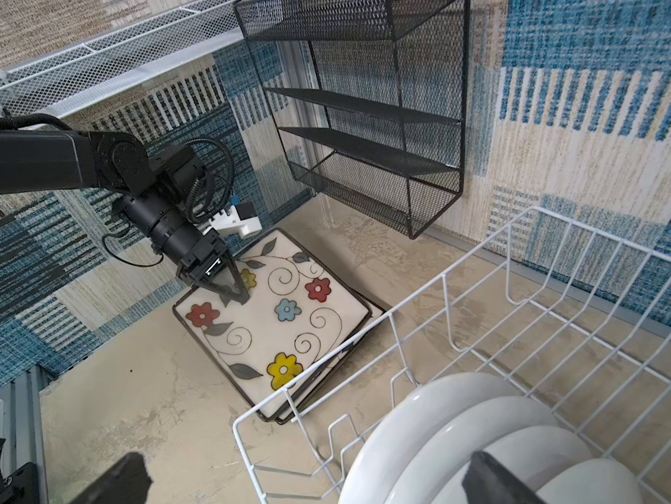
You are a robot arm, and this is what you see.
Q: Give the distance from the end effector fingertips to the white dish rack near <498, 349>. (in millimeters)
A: about 421 mm
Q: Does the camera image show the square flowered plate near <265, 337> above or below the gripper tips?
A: above
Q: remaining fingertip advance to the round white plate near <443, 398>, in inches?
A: about 4.2 in
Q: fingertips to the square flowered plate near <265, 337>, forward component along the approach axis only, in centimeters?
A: about 35.7 cm
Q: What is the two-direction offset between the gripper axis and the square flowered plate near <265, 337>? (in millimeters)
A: left 59 mm and down 202 mm
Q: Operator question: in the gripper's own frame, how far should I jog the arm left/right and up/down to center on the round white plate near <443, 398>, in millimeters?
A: right 96 mm and down 77 mm
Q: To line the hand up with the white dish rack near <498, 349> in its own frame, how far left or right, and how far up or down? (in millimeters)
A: right 255 mm and down 173 mm
